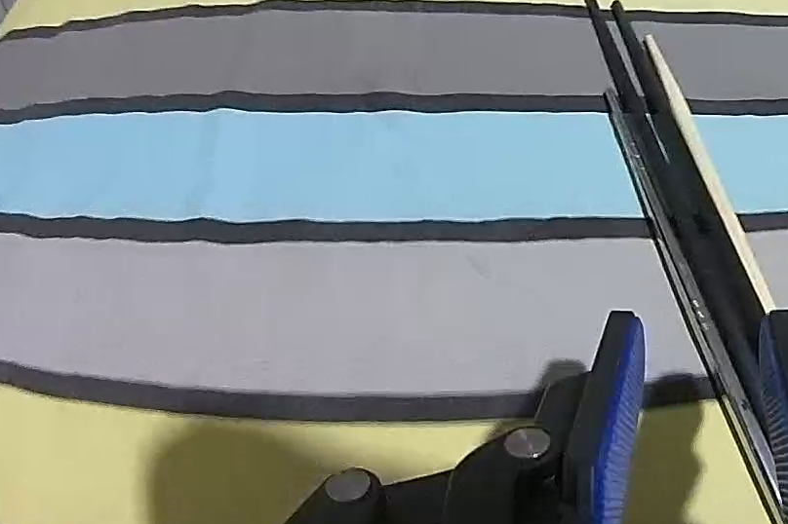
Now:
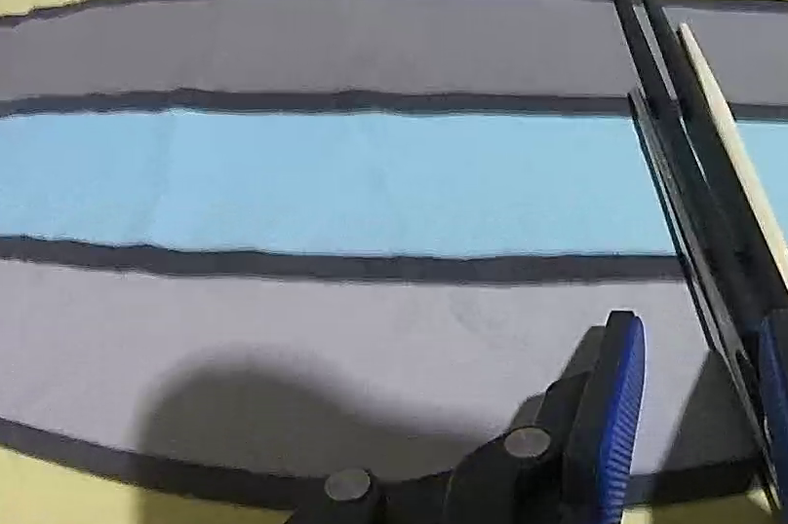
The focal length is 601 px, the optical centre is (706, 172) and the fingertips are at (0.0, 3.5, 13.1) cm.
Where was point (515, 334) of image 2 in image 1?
[519, 279]
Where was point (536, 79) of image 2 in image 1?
[526, 82]
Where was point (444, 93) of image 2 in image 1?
[453, 95]
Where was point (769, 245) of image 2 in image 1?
[722, 216]
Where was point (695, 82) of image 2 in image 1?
[659, 83]
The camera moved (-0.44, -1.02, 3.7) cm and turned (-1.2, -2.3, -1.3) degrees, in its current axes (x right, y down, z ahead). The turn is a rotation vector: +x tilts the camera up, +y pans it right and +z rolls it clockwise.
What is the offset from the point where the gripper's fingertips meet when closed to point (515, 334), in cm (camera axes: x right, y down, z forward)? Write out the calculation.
Same point in image 1: (519, 279)
Lens distortion: small
With the camera's turn undone = (519, 279) rotated by (1.2, 2.3, 1.3) degrees = (544, 261)
Shift in y = 261 - 334 = -73 px
Pixels from centre = 261 - 172 = 89 px
Depth = (focal length * move down - pixels from centre * move ahead) / shift = (601 * (-1.02) - 89 * 3.7) / (-73) = (-613.02 - 329.3) / (-73) = -942.32 / (-73) = 12.9 cm
Right of the camera ≈ -4.4 cm
Down from the camera ≈ 3.7 cm
Offset = (right, down, depth) - fingertips = (-4.4, 3.7, 12.9) - (0.0, 3.5, 13.1) = (-4.4, 0.2, -0.2) cm
Would the fingertips close on that exact spot? maybe
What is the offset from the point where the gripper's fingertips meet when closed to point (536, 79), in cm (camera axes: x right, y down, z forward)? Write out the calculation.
Same point in image 1: (526, 82)
Lens distortion: too large to triangulate
Estimated depth ≈ 16.6 cm
Right of the camera ≈ -4.9 cm
Down from the camera ≈ -2.7 cm
Offset = (right, down, depth) - fingertips = (-4.9, -2.7, 16.6) - (0.0, 3.5, 13.1) = (-4.9, -6.2, 3.5) cm
Would the fingertips close on that exact spot? no
